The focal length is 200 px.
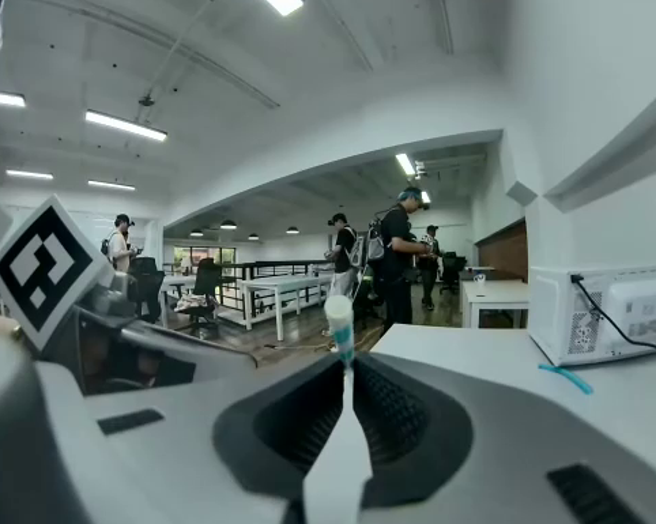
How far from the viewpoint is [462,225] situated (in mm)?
4738

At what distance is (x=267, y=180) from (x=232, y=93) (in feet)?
5.320

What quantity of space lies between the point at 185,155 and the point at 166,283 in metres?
3.516

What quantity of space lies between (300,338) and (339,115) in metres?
2.850

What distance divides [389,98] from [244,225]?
441.6 centimetres

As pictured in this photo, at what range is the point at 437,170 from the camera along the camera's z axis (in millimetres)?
3614

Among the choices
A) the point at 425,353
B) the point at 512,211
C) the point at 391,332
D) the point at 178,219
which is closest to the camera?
the point at 425,353

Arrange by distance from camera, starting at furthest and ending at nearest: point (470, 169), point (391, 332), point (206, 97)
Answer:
point (470, 169) → point (206, 97) → point (391, 332)

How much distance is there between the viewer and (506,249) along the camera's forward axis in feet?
8.307

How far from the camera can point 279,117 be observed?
8.742ft

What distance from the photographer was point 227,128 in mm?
3404

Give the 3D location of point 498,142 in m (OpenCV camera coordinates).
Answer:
(1.588, -1.119, 1.372)

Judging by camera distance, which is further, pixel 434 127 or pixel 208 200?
pixel 208 200

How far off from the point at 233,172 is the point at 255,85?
1.473 m

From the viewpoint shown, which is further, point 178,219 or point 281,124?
point 178,219

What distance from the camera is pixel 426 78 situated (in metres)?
1.524

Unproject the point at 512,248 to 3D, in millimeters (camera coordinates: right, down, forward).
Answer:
(2628, -168, 2288)

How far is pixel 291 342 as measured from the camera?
2.505 meters

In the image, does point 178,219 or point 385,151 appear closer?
point 385,151

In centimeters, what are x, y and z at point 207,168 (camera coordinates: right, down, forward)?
(-260.4, -196.7, 384.3)

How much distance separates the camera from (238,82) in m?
2.097

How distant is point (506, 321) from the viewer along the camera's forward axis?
2.331 m

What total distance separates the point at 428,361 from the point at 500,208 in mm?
3120
